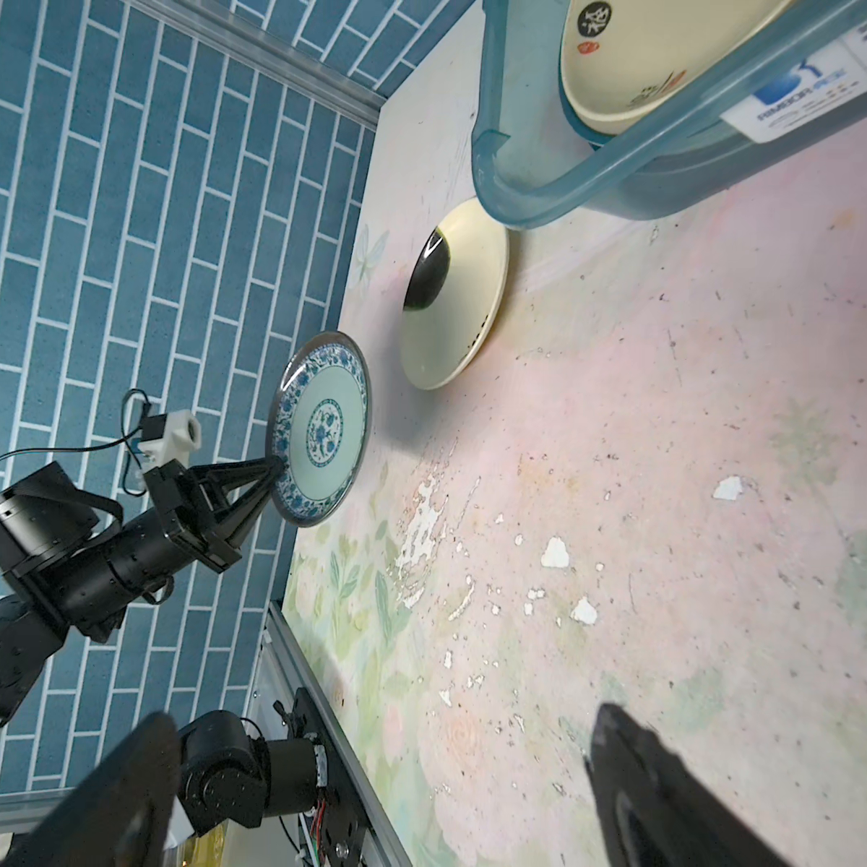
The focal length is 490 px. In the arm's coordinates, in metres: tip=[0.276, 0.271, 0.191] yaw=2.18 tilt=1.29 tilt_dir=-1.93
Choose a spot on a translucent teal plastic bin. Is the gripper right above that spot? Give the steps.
Translucent teal plastic bin: pixel (592, 173)
Where the gripper would land: (839, 719)
Error right in the picture ≈ 0.017 m, after correcting for the viewing angle (in raw pixels, the point is left of the landing spot)
Error up in the picture ≈ 0.188 m
Picture right, in the arm's axes = (cos(yaw), sin(yaw)) = (cos(2.18), sin(2.18)) = (-0.572, 0.820)
Picture up, in the arm's axes = (-sin(yaw), cos(yaw)) = (-0.820, -0.572)
Move = error right × picture right + error up × picture up = 0.017 × (-0.572, 0.820) + 0.188 × (-0.820, -0.572) = (-0.164, -0.094) m
Goal = tip + move = (0.276, 0.271) + (-0.164, -0.094) = (0.112, 0.177) m
Length of the move = √((-0.164)² + (-0.094)²) = 0.189 m
Lined up (within 0.02 m)? 0.189 ≥ 0.02, so no
